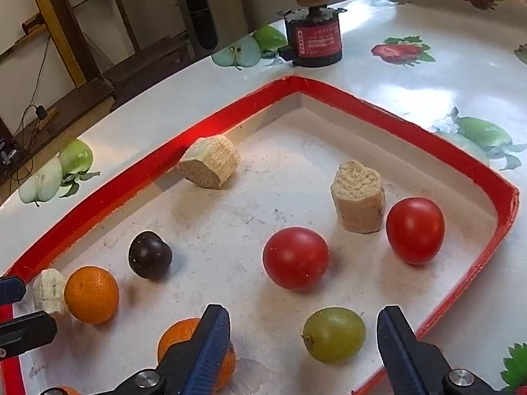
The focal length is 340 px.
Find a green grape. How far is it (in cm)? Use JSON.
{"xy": [334, 334], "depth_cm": 13.8}
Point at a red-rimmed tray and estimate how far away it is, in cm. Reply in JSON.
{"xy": [486, 249], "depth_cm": 15.4}
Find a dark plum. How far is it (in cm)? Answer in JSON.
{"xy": [149, 254], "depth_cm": 18.0}
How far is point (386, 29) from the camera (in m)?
0.386
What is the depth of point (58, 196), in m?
0.262
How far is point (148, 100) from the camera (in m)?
0.310
